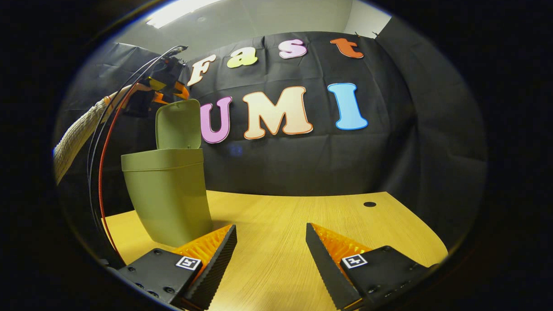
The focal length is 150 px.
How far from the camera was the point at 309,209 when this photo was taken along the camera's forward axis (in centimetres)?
52.1

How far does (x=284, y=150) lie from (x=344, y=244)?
2.125ft

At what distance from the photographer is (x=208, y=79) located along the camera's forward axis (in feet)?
2.883

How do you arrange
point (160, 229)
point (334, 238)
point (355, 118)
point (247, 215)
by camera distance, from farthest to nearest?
point (355, 118) > point (247, 215) > point (160, 229) > point (334, 238)

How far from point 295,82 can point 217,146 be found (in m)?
0.635

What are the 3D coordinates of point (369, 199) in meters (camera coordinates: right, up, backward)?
(0.427, -0.219, -0.529)

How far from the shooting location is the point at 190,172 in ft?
1.011

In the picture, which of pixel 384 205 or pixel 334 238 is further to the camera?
pixel 384 205

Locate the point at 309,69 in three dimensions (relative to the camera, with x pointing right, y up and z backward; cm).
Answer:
(19.7, 57.0, -68.3)

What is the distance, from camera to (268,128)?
748mm

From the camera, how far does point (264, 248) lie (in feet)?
0.931

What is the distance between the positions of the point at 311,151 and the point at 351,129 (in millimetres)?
238

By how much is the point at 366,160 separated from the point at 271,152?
1.591 feet

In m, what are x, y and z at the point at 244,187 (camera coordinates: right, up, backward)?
(-0.181, -0.210, -0.795)

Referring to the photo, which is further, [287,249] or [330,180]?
[330,180]

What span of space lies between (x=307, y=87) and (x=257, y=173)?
595mm

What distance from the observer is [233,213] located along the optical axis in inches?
19.78

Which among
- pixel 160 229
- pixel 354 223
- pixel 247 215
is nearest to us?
pixel 160 229

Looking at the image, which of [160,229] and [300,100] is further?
[300,100]

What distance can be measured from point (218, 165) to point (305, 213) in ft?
2.027

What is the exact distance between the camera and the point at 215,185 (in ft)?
2.819

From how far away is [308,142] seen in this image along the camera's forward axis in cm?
69.0

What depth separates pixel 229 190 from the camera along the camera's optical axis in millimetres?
829
